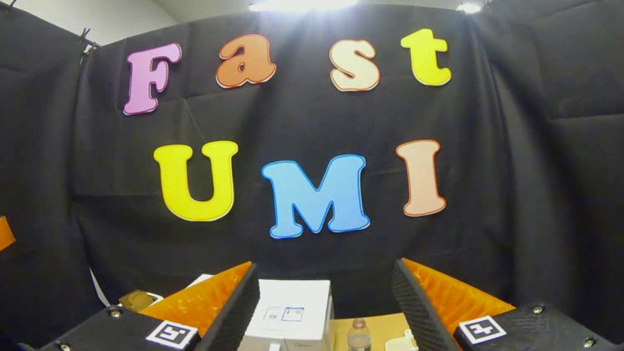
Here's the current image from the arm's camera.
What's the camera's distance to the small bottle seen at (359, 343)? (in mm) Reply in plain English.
Looking through the camera, the small bottle seen at (359, 343) is about 519 millimeters away.
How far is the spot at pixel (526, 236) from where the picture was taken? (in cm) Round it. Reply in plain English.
In this image, the depth of the spot at pixel (526, 236) is roughly 64 centimeters.
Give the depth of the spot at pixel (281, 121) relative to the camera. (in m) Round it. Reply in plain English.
The distance from the camera to the spot at pixel (281, 121) is 0.81 meters.
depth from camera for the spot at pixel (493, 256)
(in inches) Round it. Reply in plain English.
Seen from the camera, the spot at pixel (493, 256) lies at a depth of 30 inches.
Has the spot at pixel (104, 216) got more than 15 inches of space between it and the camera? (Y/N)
Y.
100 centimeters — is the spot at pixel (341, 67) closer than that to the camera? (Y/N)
Y.
